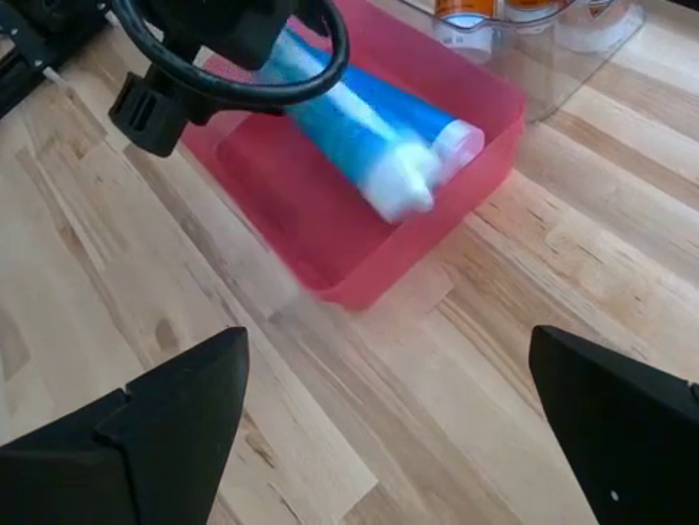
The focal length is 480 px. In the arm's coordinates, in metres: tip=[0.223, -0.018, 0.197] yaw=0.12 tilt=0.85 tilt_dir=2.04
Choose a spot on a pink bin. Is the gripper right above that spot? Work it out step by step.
Pink bin: at (347, 253)
Where the gripper would land: (498, 426)
Offset right in the image ≈ -0.099 m
Offset up in the image ≈ 0.133 m
Image right, in the arm's axes = (cos(yaw), sin(yaw)) = (cos(0.12), sin(0.12)) = (0.993, 0.120)
Image up, in the arm's axes = (-sin(yaw), cos(yaw)) = (-0.120, 0.993)
Move = offset right · image right + offset up · image up = -0.099 · (0.993, 0.120) + 0.133 · (-0.120, 0.993) = (-0.114, 0.120) m
Goal = tip + move = (0.223, -0.018) + (-0.114, 0.120) = (0.109, 0.102) m
Length of the move = √((-0.114)² + 0.120²) = 0.166 m
Lined up (within 0.02 m)? 0.166 ≥ 0.02, so no
